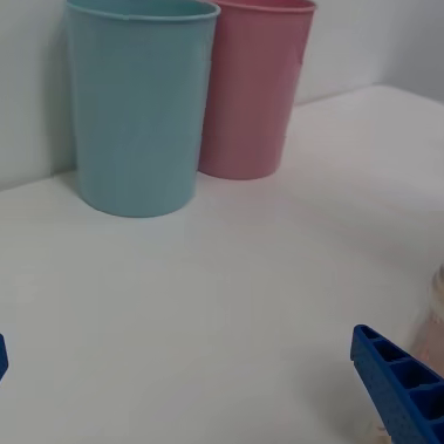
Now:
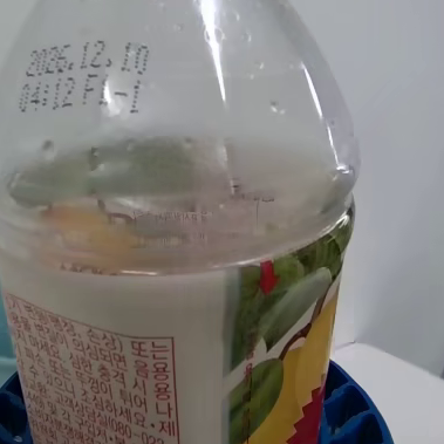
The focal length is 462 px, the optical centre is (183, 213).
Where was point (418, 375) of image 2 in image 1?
[429, 102]
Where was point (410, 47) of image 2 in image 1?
out of view
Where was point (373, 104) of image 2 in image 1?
out of view
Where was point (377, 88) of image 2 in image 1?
out of view
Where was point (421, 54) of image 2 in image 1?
out of view
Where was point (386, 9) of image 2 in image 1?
out of view
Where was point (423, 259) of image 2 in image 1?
out of view
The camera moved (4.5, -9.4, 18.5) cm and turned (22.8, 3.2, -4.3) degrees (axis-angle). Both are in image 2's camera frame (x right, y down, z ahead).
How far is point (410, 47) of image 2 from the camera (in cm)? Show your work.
In image 1: out of view, so can't triangulate
Depth by eye ≈ 71.8 cm
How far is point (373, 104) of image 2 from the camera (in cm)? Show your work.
In image 1: out of view, so can't triangulate
Depth by eye ≈ 70.6 cm
